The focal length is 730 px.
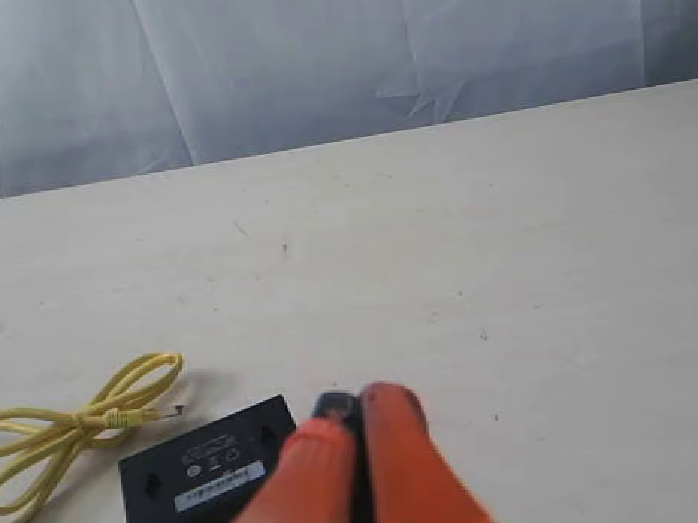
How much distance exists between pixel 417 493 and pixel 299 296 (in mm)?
393

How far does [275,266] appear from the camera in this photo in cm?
51.2

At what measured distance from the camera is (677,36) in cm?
71.0

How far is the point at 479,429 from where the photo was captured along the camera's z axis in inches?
13.92

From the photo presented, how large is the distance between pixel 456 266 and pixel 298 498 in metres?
0.398

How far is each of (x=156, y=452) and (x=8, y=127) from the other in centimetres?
52.9

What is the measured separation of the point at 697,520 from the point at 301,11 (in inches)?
21.82

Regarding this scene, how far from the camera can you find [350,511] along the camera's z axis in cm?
8.6

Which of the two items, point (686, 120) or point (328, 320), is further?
point (686, 120)

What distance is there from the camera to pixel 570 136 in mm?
601

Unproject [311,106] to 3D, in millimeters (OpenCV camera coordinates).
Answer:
(-38, -156, 743)

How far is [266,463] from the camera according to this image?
329mm

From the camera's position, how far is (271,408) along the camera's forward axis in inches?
14.10

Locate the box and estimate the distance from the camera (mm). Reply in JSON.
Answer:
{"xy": [202, 480], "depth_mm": 329}

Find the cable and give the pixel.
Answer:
[47, 434]

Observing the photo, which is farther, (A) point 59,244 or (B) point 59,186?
(B) point 59,186

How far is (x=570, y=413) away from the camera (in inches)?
13.87

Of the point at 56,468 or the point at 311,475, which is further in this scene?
the point at 56,468

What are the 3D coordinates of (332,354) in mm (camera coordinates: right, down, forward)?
(-9, 53, 420)
